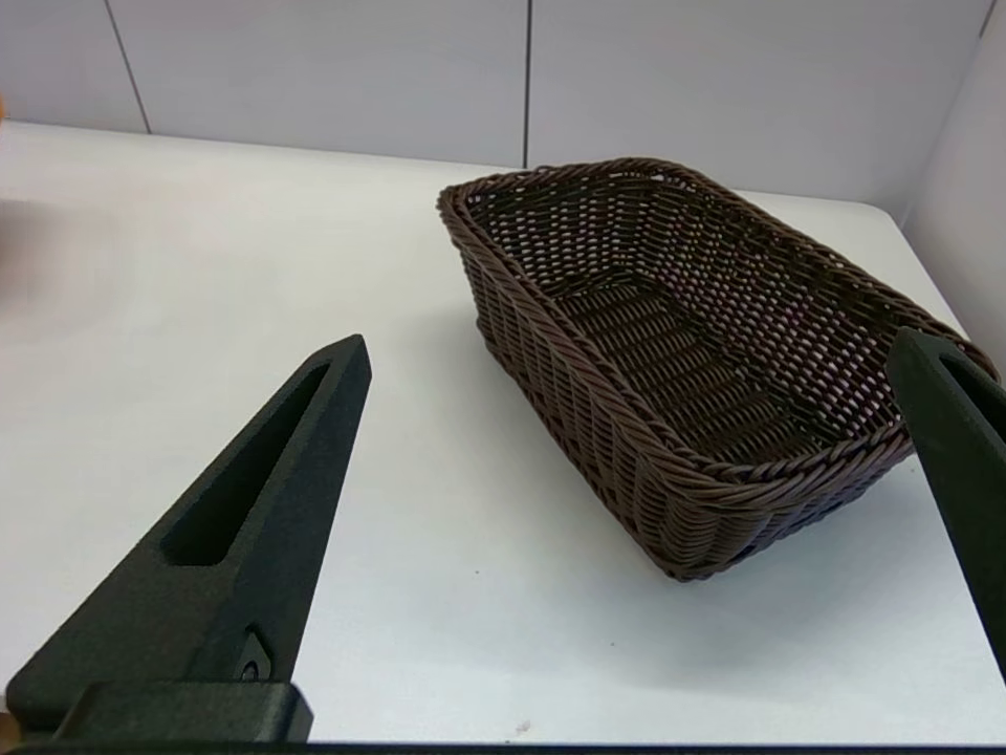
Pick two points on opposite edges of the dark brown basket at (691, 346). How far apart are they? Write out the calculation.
True span: about 19.4 cm
Opposite edges: (547, 429), (791, 227)
Apparent span = sqrt((791 - 547)^2 + (429 - 227)^2) = 317 px
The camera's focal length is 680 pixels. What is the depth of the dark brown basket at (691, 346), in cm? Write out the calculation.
Distance from the camera = focal length * true span / apparent span = 680 * 19.4 / 317 = 41.6 cm
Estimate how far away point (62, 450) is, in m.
0.36
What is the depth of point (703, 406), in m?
0.41
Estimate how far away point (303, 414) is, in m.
0.10
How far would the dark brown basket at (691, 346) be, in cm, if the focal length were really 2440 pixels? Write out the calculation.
Distance from the camera = focal length * true span / apparent span = 2440 * 19.4 / 317 = 149.3 cm
